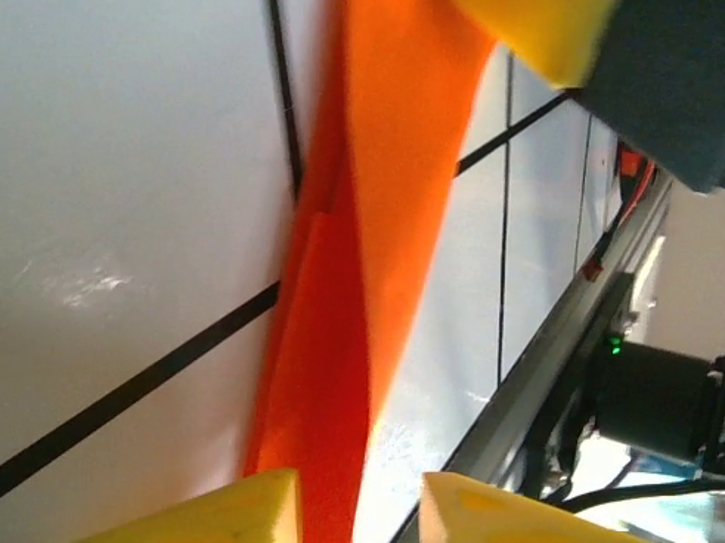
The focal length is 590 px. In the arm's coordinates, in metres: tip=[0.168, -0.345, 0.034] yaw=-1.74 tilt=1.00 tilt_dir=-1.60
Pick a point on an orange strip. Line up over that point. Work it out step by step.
Orange strip: pixel (406, 62)
Spot straight below the gripper: (262, 457)
Error right in the image ≈ 0.045 m
Error up in the image ≈ 0.067 m
Image right, in the arm's axes = (cos(yaw), sin(yaw)) = (cos(-1.74), sin(-1.74)) = (-0.168, -0.986)
Image up, in the arm's axes = (-sin(yaw), cos(yaw)) = (0.986, -0.168)
Move = error right × image right + error up × image up = 0.045 × (-0.168, -0.986) + 0.067 × (0.986, -0.168) = (0.059, -0.056) m
Goal = tip + move = (0.168, -0.345) + (0.059, -0.056) = (0.227, -0.401) m
Length of the move = √(0.059² + (-0.056)²) = 0.081 m
Lined up already (within 0.02 m)? 0.081 ≥ 0.02, so no
